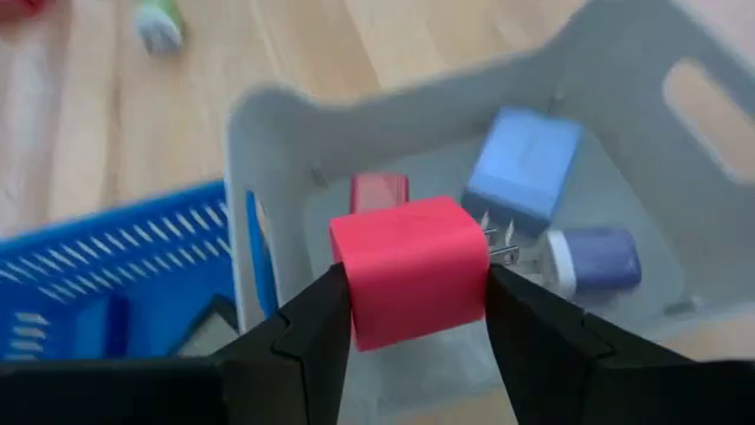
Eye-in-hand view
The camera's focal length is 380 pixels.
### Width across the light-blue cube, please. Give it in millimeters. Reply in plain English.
From the image, the width of the light-blue cube is estimated at 41 millimetres.

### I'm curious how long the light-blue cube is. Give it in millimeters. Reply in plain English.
The longest measurement of the light-blue cube is around 62 millimetres.

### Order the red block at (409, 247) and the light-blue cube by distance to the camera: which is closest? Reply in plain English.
Looking at the red block at (409, 247) and the light-blue cube, what sits nearer the lens is the red block.

